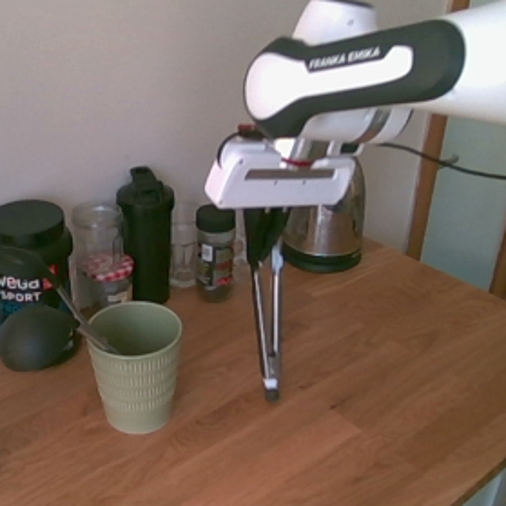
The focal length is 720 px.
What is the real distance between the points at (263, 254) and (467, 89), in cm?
42.9
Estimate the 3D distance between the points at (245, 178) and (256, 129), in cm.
5.7
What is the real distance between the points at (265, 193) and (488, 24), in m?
0.370
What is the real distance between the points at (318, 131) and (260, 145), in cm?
12.6
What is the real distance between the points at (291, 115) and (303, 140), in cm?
14.8
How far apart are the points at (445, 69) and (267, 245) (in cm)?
42.1
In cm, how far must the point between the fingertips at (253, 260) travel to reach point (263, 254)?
2.0
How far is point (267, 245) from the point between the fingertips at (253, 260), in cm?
3.2
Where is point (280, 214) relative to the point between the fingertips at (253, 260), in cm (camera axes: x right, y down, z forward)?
2.8, -5.7, -4.5
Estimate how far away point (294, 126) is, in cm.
68.1
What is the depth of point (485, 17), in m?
0.520
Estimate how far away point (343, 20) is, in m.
0.738
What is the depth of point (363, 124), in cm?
70.6
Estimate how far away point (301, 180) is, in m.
0.875
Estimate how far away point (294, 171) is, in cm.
86.5
